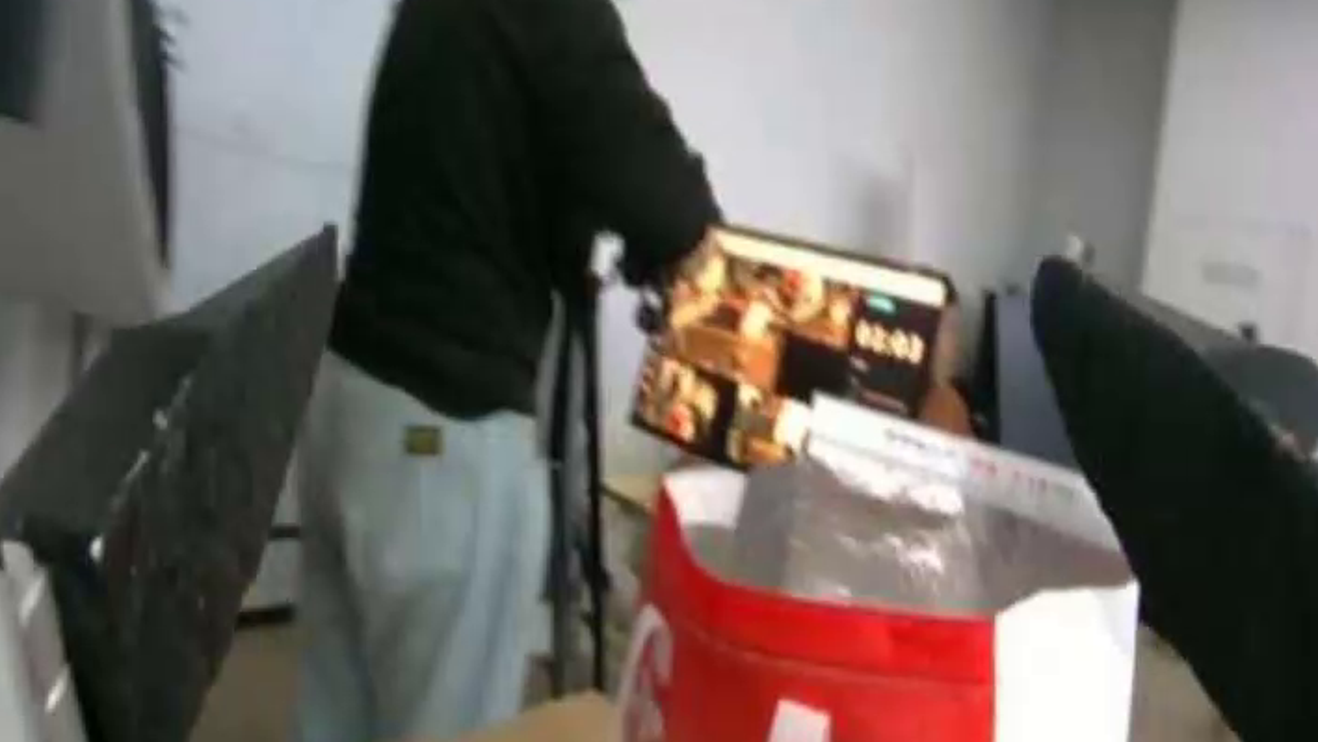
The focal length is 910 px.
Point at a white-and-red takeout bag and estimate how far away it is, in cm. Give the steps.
Location: (828, 733)
Edges: (634, 631), (1132, 660)
Apparent size = sqrt((1132 - 634)**2 + (660 - 631)**2) = 499 px
True size ~ 24.5 cm
Distance from the camera = focal length * true size / apparent size = 910 * 24.5 / 499 = 44.7 cm
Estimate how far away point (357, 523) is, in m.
1.218
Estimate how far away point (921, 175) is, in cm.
520.4
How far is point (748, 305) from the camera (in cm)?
189.1
